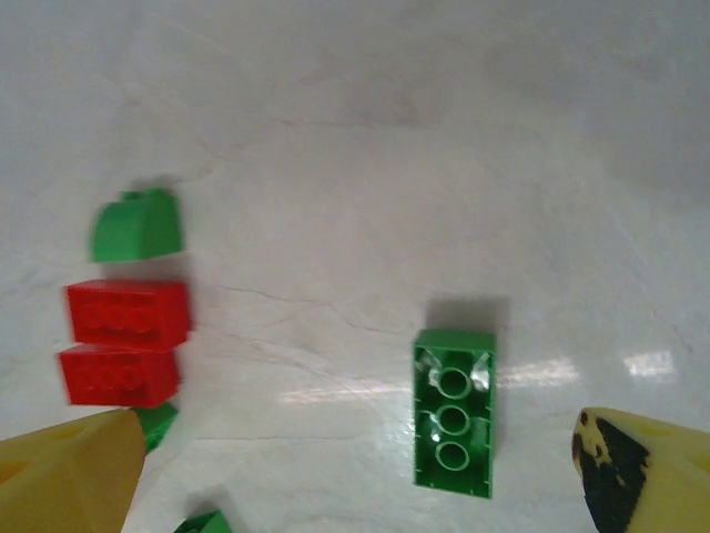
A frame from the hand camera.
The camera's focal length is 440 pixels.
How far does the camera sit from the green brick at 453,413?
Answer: 17.9 centimeters
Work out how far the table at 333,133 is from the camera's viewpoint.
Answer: 18.9 centimeters
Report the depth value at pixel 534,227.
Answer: 17.0 centimeters
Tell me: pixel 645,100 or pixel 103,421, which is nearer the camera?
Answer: pixel 103,421
